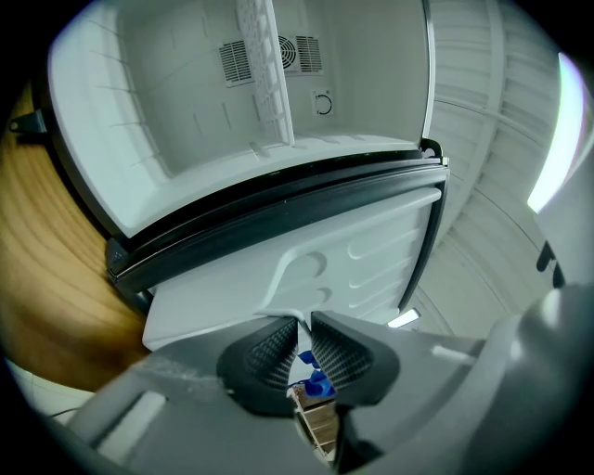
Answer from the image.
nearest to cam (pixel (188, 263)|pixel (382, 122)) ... pixel (188, 263)
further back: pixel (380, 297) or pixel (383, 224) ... pixel (380, 297)
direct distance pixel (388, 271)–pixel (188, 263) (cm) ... 26.4
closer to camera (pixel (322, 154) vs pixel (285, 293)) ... pixel (322, 154)
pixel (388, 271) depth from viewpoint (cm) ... 20.9
